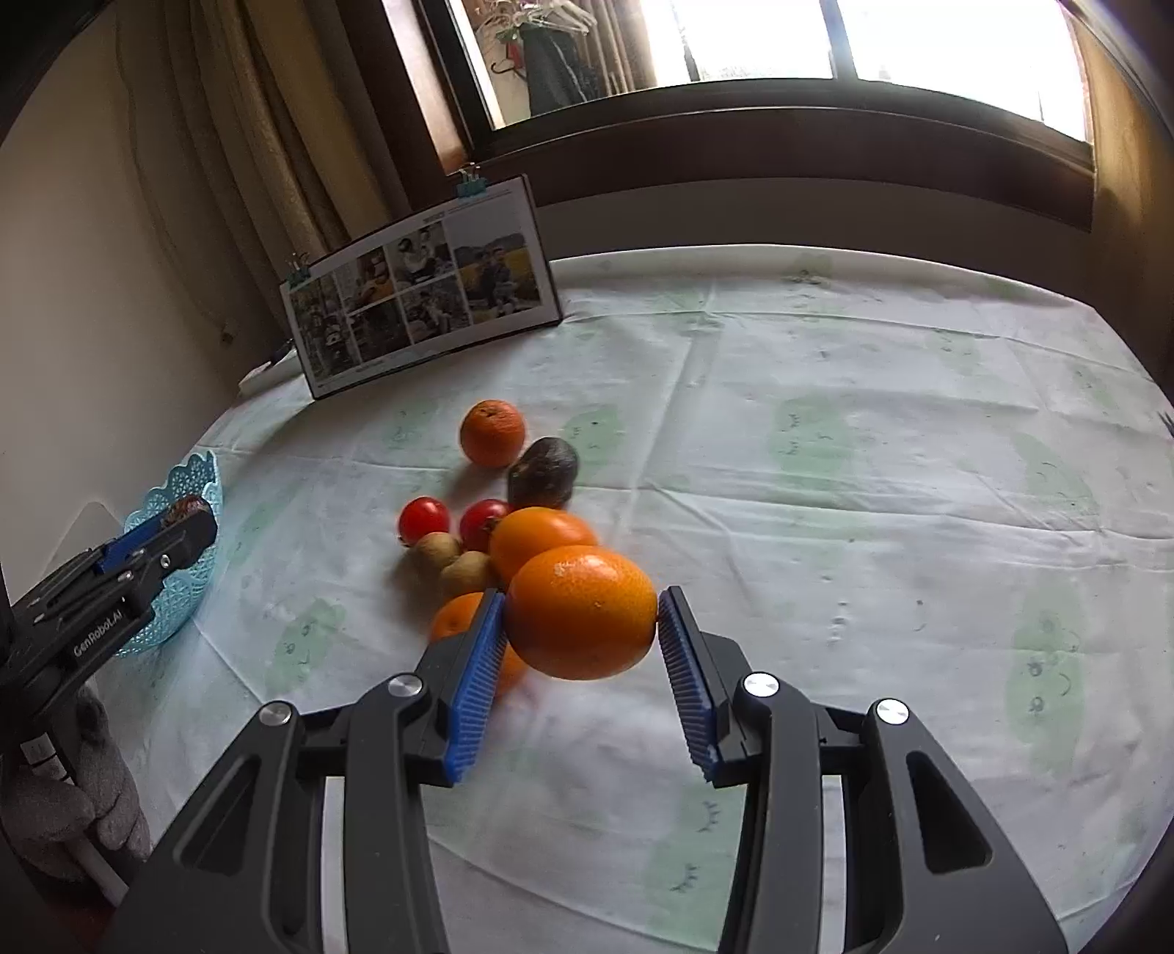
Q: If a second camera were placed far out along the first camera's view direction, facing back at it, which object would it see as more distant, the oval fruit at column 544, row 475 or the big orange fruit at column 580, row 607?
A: the big orange fruit
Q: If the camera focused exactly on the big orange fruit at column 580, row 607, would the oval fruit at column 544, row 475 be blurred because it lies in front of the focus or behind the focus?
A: behind the focus
